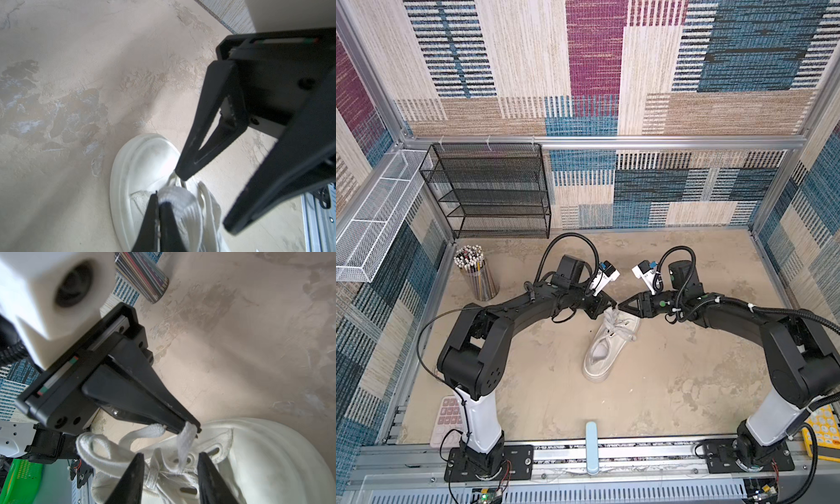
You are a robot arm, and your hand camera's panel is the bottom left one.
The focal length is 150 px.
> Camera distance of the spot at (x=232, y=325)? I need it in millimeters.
about 234 millimeters
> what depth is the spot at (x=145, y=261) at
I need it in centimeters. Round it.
about 39 centimeters
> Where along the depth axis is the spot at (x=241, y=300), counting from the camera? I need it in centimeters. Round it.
about 23 centimeters
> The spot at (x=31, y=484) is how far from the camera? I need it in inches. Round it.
about 26 inches
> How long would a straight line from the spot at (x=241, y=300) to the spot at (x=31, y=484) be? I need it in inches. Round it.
about 38 inches
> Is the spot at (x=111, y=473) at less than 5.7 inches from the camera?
yep
